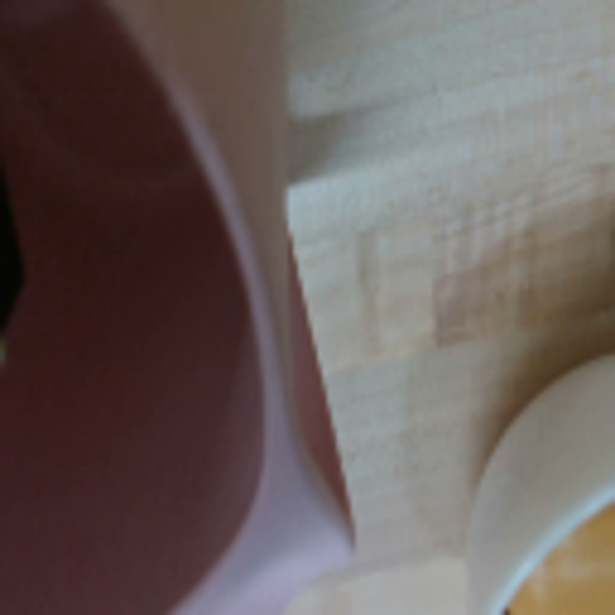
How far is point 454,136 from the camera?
15.0 cm

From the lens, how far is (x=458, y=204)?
0.517 ft

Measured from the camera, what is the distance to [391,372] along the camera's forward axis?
180 millimetres

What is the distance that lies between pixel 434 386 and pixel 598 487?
5.4 centimetres

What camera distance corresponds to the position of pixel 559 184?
0.514ft

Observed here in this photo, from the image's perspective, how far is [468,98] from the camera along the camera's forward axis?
146 mm

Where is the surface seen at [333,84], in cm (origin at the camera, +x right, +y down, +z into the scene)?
(0.6, -4.0, 14.3)

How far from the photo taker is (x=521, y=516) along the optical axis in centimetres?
15.3

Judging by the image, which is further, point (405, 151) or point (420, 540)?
point (420, 540)

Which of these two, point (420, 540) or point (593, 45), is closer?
point (593, 45)

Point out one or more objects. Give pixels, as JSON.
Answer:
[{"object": "mug", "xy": [146, 314]}]

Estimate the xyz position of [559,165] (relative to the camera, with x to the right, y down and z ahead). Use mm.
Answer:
(65, -27, 155)

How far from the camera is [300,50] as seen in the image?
0.459 feet

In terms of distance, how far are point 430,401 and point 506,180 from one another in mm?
57

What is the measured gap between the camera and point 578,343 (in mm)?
178

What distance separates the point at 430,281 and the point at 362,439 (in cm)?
4.7

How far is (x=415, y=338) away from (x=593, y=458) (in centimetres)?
5.2
